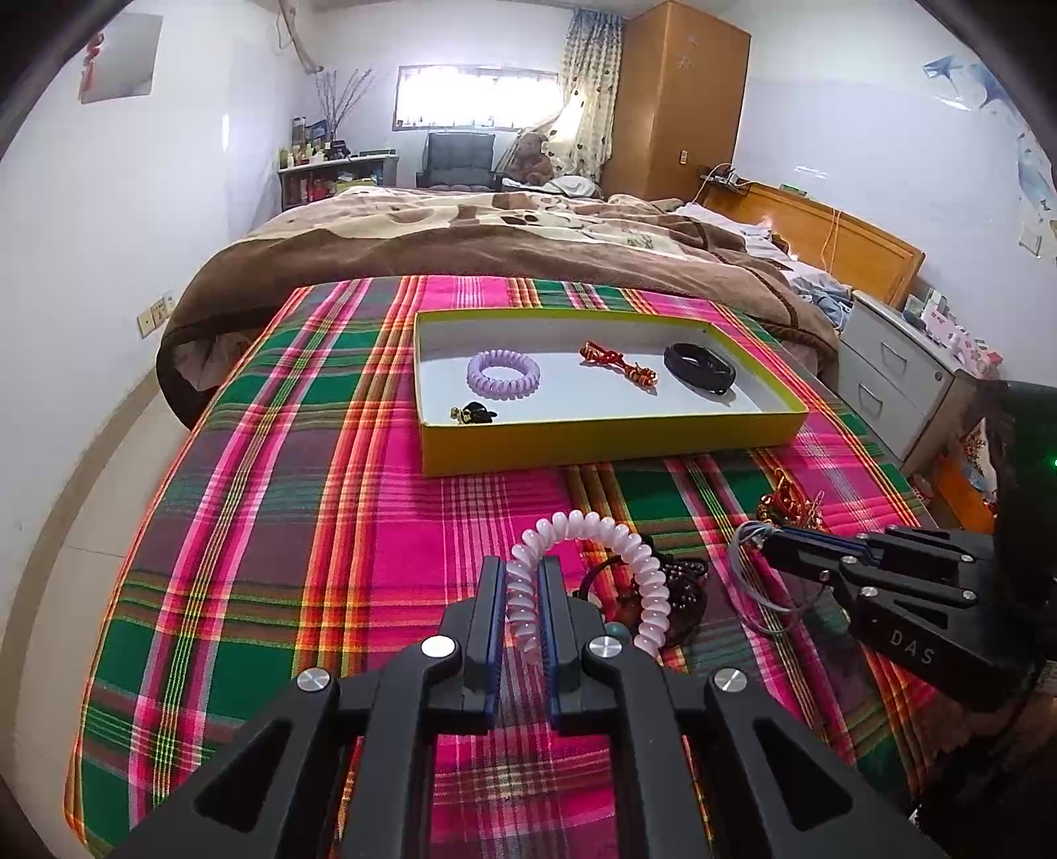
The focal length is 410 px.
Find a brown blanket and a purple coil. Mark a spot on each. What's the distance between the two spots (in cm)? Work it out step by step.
Brown blanket: at (368, 230), depth ≈ 75.5 cm
Purple coil: at (497, 389), depth ≈ 26.6 cm
Gap across the image ≈ 57.3 cm
Depth gap = 75.5 − 26.6 = 48.9 cm
Distance = √(gap across the image² + depth gap²) = √(57.3² + 48.9²) = 75.3 cm
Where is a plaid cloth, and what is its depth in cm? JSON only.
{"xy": [295, 541], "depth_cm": 16.8}
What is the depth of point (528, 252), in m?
0.769
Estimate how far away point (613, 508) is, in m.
0.208
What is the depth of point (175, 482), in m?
0.175
